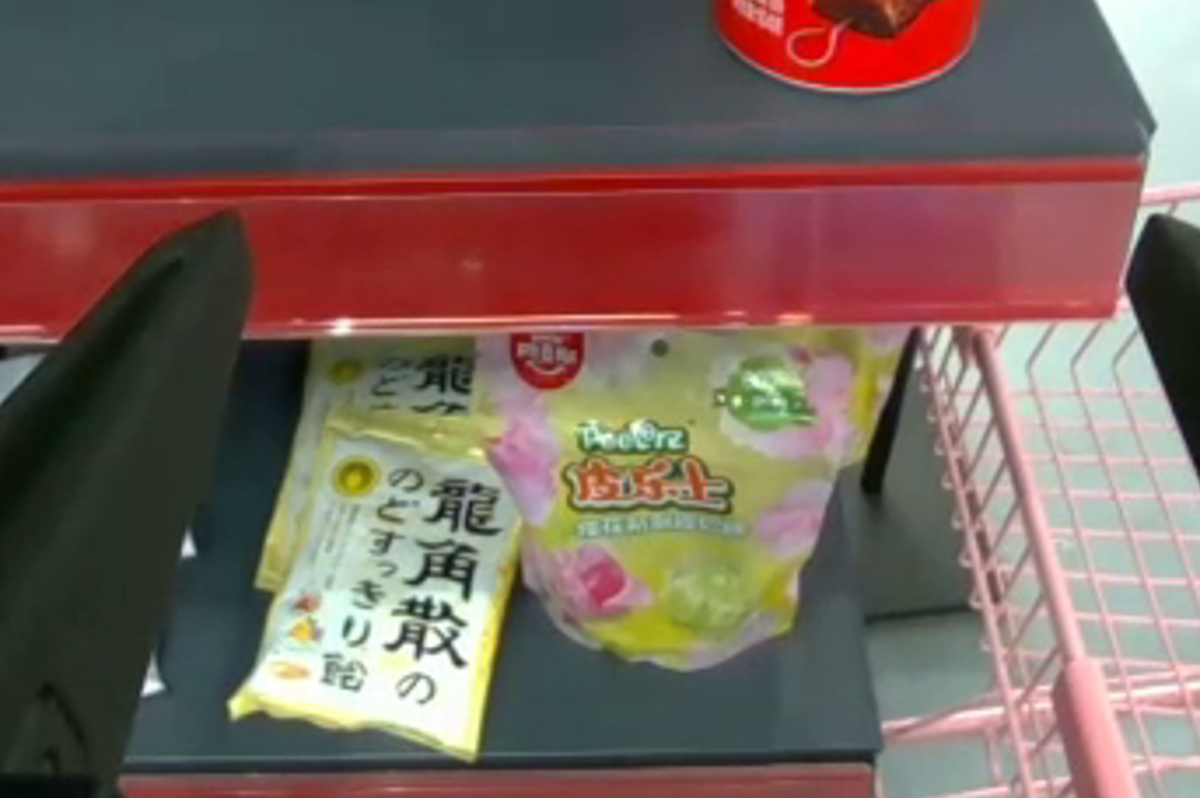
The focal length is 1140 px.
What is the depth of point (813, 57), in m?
0.273
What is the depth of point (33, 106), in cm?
28.2
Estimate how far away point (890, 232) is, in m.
0.274
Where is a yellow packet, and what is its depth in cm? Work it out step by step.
Position in the image: (379, 638)
Endpoints: (353, 727), (418, 418)
Span in the image = √((418 - 353)² + (727 - 418)²) = 316 px
True span ≈ 18.0 cm
Distance = focal length × true span / span in the image = 1140 × 18.0 / 316 = 64.9 cm
